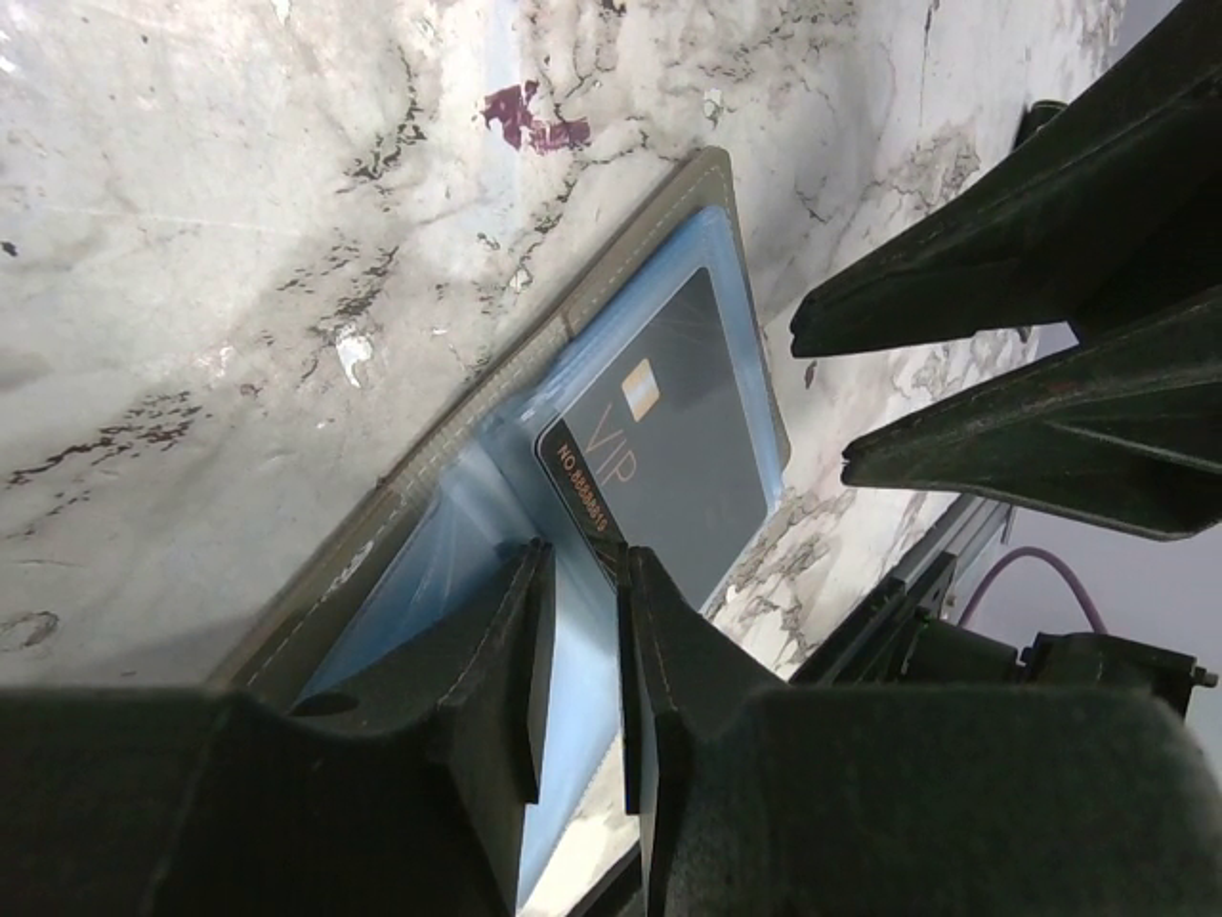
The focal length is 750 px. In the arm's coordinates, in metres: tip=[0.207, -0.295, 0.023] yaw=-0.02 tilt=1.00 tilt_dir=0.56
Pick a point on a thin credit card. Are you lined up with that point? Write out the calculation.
Thin credit card: pixel (646, 459)
Where the gripper would land if it went straight down: (572, 558)
Offset right in the picture ≈ 0.020 m
Offset up in the picture ≈ 0.015 m
Picture right, in the arm's axes = (cos(yaw), sin(yaw)) = (cos(-0.02), sin(-0.02)) = (1.000, -0.020)
Picture up, in the arm's axes = (-sin(yaw), cos(yaw)) = (0.020, 1.000)
Move = offset right · picture right + offset up · picture up = 0.020 · (1.000, -0.020) + 0.015 · (0.020, 1.000) = (0.020, 0.015) m
New position = tip + move = (0.207, -0.295) + (0.020, 0.015) = (0.227, -0.280) m
Distance to move = √(0.020² + 0.015²) = 0.025 m
Lined up (within 0.02 m)? 0.025 ≥ 0.02, so no
